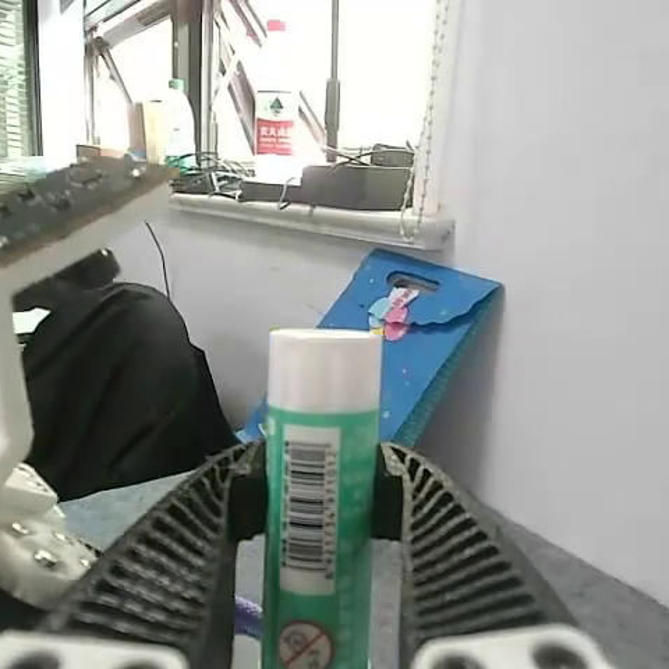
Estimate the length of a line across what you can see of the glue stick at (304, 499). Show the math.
Actual size ≈ 2.0 cm
Opposite edges: (268, 498), (371, 501)
Size in the image = √((371 − 268)² + (501 − 498)²) = 103 px
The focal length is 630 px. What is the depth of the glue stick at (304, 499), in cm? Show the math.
Depth = focal length × actual size ÷ size in the image = 630 × 2.0 ÷ 103 = 12.2 cm
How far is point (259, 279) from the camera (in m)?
0.930
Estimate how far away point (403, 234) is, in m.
0.648
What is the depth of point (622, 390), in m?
0.499
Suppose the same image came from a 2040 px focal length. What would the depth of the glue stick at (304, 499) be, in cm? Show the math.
Depth = focal length × actual size ÷ size in the image = 2040 × 2.0 ÷ 103 = 39.6 cm
